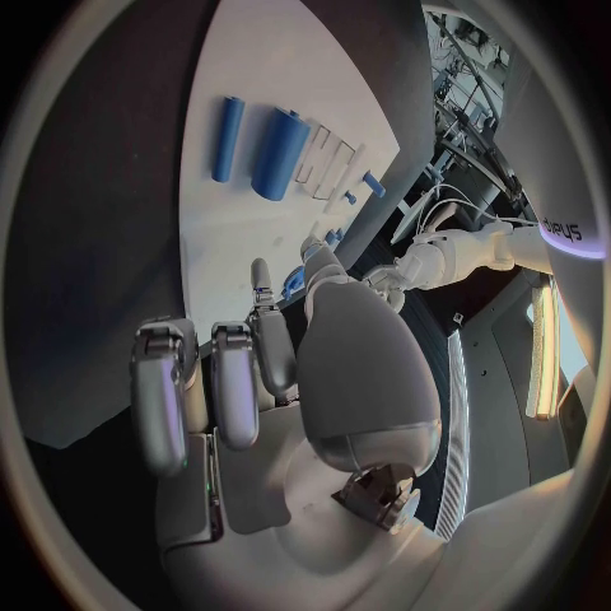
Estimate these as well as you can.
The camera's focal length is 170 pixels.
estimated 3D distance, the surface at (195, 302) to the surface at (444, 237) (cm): 53
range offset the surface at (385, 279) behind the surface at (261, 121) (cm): 32
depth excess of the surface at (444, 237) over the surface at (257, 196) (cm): 16
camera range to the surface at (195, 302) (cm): 20
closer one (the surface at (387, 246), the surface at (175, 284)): surface at (175, 284)
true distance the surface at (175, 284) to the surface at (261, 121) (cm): 16
